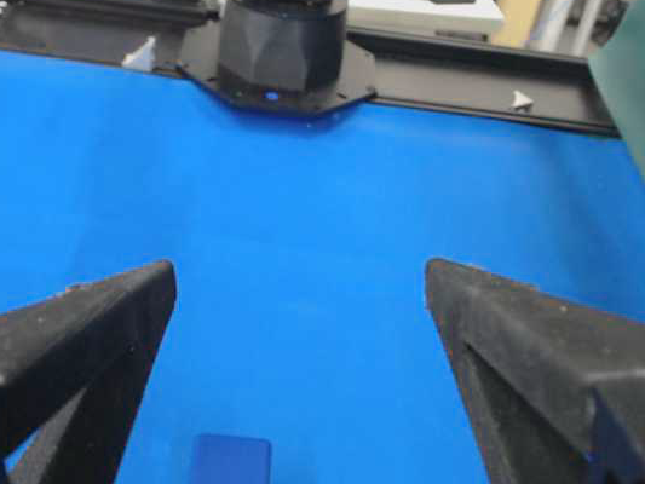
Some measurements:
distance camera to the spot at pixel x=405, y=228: 644mm
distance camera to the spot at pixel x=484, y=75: 867mm
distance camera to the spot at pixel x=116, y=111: 705mm
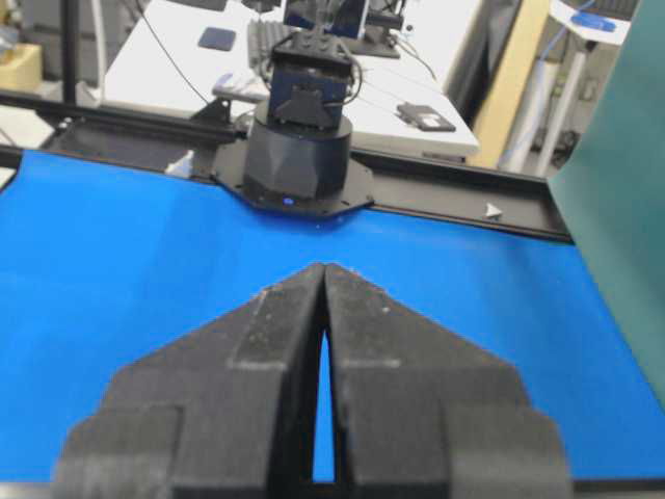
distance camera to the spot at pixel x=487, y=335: 660mm
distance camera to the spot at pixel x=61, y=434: 469mm
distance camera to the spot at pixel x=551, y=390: 612mm
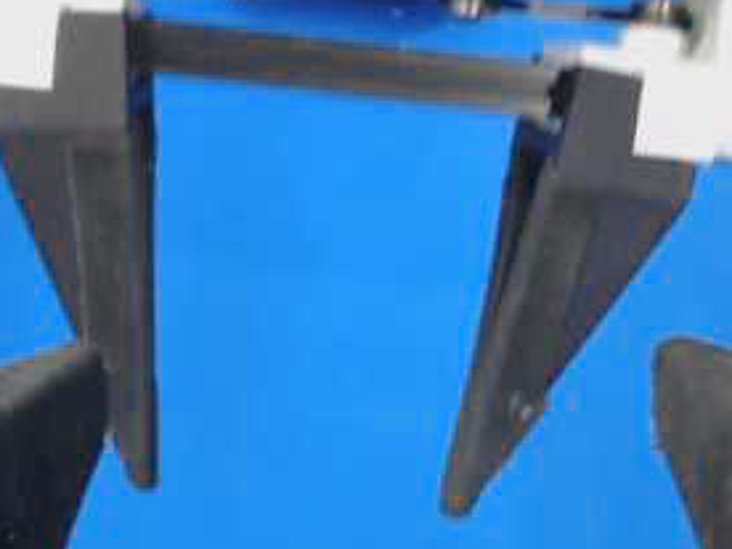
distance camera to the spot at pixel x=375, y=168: 655mm
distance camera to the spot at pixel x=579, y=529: 528mm
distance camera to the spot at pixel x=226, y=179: 638mm
